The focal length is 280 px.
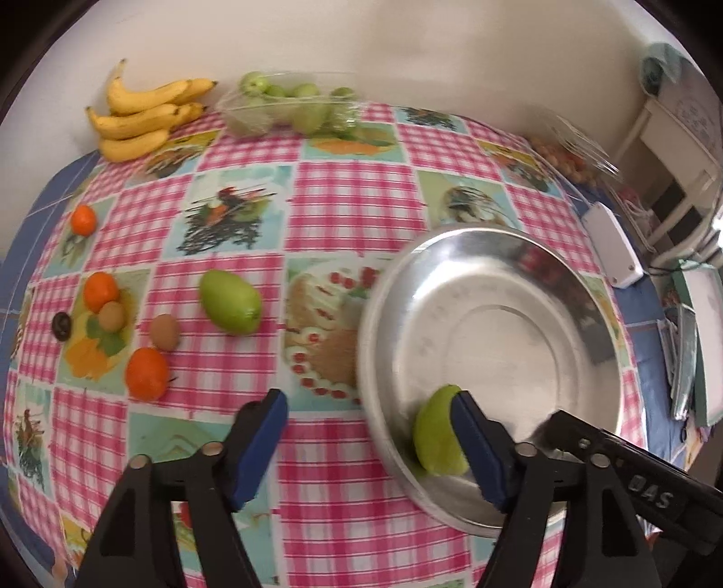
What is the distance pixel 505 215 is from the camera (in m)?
0.263

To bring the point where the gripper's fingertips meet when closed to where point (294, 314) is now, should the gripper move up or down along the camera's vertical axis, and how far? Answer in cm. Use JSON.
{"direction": "up", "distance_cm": 3.7}

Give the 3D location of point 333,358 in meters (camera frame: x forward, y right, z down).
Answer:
(0.181, -0.022, 0.027)

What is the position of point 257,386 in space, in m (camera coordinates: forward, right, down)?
(0.167, -0.071, 0.044)

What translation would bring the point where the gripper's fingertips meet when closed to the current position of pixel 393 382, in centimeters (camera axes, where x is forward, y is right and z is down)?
(4.2, 1.7, 0.6)

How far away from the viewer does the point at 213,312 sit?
0.157 metres

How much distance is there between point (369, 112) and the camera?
33.2 centimetres

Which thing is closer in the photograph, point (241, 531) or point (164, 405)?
point (241, 531)

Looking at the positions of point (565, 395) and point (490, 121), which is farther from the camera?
point (490, 121)

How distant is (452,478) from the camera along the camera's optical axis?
5.98 inches

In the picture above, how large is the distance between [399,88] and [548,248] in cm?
34.7

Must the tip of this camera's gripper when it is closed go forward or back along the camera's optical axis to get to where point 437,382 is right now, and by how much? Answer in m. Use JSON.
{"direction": "forward", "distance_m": 0.051}

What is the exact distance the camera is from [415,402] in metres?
0.173

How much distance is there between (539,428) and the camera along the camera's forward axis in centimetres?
17.4

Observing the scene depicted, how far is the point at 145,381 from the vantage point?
131 millimetres

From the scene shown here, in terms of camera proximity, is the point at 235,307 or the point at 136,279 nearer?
the point at 235,307

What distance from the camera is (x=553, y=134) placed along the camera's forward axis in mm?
292

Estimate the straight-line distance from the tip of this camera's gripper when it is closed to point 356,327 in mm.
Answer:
68

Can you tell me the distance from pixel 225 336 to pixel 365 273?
11.4 cm

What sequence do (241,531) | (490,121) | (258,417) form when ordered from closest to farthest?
1. (258,417)
2. (241,531)
3. (490,121)

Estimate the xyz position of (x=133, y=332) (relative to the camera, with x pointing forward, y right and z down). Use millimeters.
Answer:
(167, -190, 11)

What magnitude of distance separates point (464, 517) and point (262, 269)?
0.217 m

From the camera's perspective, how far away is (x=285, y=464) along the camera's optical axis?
0.489 ft

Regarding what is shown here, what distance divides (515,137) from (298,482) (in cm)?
57.5

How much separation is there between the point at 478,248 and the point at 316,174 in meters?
0.173

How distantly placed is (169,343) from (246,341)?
5.8 cm

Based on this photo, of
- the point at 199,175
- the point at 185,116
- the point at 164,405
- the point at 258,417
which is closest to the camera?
the point at 258,417
